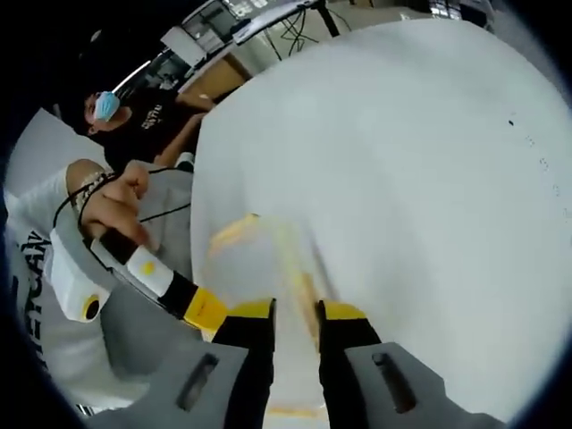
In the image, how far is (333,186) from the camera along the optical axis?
213mm

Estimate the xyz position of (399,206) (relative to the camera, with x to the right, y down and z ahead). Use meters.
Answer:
(0.108, -0.011, 0.171)

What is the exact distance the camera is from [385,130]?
7.94 inches

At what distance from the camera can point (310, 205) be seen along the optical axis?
0.723 feet

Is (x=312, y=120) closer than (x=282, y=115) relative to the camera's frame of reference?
Yes

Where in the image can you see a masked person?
(134, 121)

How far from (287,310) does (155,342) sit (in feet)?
0.804

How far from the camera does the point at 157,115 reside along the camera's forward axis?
0.560 m

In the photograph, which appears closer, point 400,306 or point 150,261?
point 150,261

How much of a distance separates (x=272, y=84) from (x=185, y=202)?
0.339m

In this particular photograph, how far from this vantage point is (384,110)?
210 millimetres

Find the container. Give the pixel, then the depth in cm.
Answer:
(259, 269), 22.6 cm

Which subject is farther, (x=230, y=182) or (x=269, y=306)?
(x=230, y=182)

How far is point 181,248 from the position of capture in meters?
0.327

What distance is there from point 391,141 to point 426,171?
0.190 feet

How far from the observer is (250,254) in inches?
9.44

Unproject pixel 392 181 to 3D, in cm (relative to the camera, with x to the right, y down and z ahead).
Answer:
(10.6, -3.9, 18.2)

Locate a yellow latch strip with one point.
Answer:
[307, 299]

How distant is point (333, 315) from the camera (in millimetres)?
87

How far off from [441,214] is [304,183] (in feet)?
0.542
